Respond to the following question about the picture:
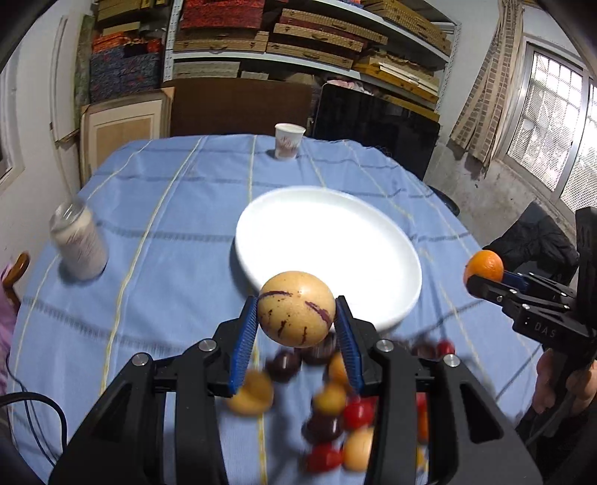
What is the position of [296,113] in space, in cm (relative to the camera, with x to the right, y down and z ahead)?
(0.6, -80.0, 122.9)

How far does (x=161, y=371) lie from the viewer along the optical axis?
0.062 metres

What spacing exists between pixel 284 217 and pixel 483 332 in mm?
383

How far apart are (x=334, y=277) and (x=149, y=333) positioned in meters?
0.230

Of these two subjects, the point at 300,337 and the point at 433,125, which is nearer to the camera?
the point at 300,337

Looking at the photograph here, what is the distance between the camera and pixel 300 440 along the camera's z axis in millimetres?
148

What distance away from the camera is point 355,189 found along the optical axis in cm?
50.2

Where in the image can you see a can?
[80,246]

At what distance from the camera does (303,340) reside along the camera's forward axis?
10.1 cm

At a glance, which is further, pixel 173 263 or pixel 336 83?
pixel 336 83

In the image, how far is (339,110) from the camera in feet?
3.918

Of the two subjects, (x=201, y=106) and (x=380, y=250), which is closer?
(x=380, y=250)

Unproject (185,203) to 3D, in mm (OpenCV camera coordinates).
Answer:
(-186, -72, 352)

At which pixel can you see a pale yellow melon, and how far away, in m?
(297,309), 0.101 m

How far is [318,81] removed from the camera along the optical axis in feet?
3.915

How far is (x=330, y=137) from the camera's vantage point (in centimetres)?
131.0

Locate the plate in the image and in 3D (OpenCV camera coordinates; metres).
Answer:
(328, 254), at (0.047, 0.011, 0.318)

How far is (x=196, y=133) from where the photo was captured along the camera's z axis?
1.141 m

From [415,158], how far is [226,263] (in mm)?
1759

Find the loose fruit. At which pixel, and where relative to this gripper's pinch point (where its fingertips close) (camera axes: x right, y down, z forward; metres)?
(328,407), offset (0.029, 0.103, 0.030)

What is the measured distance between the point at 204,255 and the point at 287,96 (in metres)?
1.248
